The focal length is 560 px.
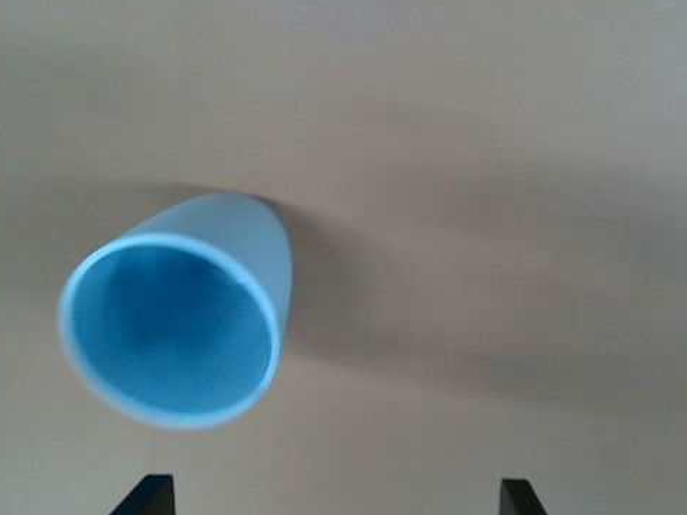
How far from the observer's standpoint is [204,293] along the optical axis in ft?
0.98

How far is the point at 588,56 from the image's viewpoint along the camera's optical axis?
25.4 cm

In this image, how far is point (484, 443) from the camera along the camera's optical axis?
335 millimetres

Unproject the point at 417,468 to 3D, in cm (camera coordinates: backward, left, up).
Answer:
(-34.4, -4.7, -13.3)

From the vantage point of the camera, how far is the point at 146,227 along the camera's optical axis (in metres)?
0.22

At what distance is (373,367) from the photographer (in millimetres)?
320

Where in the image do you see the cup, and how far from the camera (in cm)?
(181, 318), 27.7 cm

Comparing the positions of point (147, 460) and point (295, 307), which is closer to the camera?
point (295, 307)

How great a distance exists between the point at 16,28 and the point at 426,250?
0.711ft

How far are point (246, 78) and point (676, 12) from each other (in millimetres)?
197

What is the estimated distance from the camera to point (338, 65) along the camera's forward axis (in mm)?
262

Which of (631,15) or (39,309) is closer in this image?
(631,15)

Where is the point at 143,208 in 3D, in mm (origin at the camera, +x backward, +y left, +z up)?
(-293, 102, 25)

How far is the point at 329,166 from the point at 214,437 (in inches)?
7.24

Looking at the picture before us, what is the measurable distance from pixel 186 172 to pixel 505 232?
6.47 inches

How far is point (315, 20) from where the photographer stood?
25.6 centimetres

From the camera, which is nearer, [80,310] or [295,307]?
[80,310]

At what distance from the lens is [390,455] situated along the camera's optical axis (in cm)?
34.1
